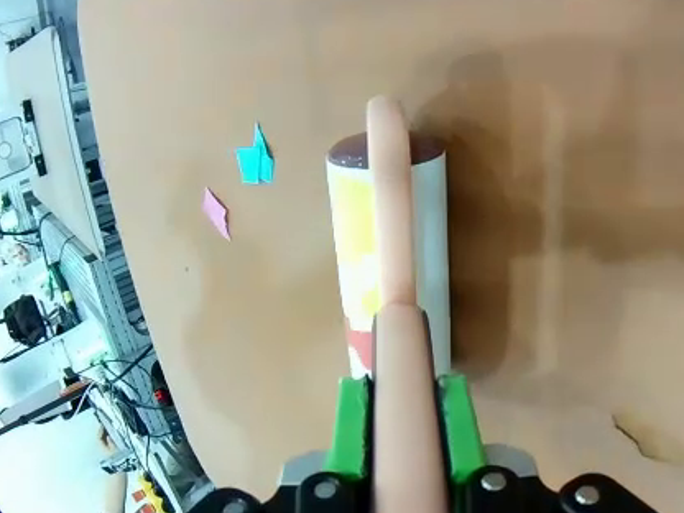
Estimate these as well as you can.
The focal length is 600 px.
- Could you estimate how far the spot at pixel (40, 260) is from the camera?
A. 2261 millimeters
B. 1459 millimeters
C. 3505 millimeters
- A. 2261 millimeters
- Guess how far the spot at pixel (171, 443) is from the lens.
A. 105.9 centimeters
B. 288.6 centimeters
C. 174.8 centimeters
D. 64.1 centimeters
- C. 174.8 centimeters
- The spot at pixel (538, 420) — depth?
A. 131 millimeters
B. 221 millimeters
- B. 221 millimeters
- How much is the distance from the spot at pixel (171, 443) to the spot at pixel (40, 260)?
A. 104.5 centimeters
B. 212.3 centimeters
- A. 104.5 centimeters
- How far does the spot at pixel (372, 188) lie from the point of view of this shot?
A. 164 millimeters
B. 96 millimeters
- A. 164 millimeters
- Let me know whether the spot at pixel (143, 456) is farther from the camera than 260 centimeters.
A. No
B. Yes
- A. No
